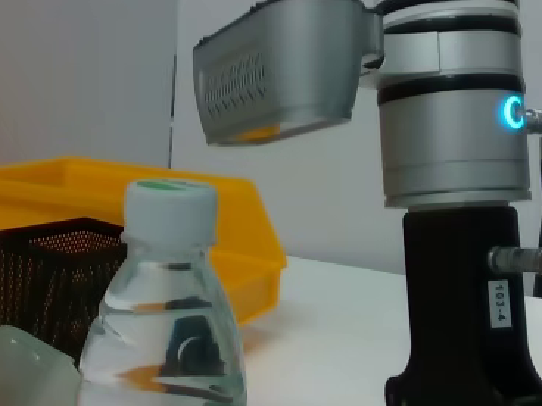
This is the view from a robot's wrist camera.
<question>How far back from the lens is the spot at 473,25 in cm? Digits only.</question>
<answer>34.2</answer>
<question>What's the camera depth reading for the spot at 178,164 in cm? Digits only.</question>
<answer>100.9</answer>
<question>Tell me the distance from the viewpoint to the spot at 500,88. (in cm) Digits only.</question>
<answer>34.3</answer>
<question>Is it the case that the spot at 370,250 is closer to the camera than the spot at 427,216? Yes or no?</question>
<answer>no</answer>
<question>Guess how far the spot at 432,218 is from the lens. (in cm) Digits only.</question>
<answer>35.2</answer>
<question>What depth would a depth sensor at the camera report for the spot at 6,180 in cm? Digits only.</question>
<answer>68.9</answer>
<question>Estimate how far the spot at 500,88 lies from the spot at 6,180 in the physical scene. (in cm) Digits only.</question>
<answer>45.3</answer>
